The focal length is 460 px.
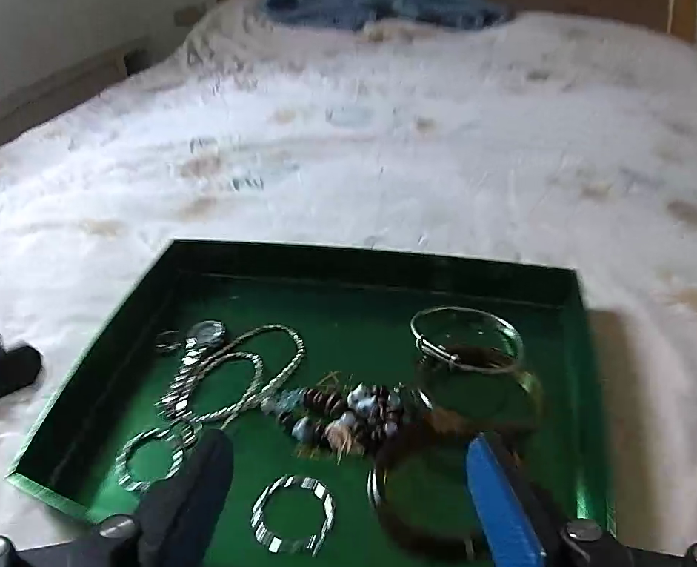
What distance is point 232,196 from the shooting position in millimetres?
463

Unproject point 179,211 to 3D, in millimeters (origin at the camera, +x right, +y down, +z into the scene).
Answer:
(-175, -76, 449)

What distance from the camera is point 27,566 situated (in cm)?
5.5

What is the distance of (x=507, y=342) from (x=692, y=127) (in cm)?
70.5

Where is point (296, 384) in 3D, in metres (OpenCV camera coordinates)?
(-0.030, 0.058, 0.260)

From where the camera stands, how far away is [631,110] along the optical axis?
66.5 centimetres

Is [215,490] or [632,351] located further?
[632,351]

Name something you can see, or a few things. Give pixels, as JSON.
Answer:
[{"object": "silver ring", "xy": [293, 514]}, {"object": "amber bangle", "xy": [429, 502]}]

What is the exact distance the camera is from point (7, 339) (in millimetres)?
316

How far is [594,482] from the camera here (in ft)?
0.590

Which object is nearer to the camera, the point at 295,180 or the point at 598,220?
the point at 598,220

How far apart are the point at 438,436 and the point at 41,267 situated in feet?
1.379

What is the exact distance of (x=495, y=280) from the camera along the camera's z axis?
0.294 metres

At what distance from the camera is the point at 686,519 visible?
16.1 centimetres

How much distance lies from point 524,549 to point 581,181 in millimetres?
458

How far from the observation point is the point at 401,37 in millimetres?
1171

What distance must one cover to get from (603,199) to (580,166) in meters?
0.081

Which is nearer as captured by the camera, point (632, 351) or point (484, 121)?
point (632, 351)
